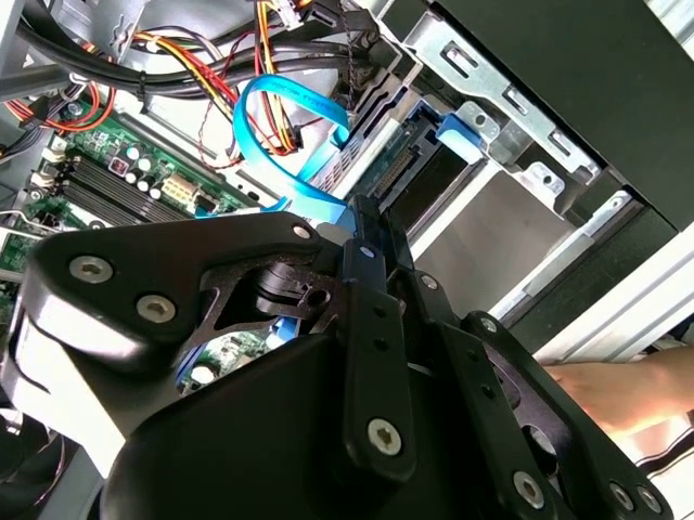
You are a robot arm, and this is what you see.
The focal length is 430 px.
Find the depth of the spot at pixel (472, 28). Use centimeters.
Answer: around 12.0 cm
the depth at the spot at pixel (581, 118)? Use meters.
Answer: around 0.134 m
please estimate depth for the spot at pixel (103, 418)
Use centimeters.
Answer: around 6.5 cm
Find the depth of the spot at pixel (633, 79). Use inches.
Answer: around 5.1 in
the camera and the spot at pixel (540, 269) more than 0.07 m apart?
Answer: yes
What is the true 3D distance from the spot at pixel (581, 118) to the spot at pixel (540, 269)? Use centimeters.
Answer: around 5.9 cm
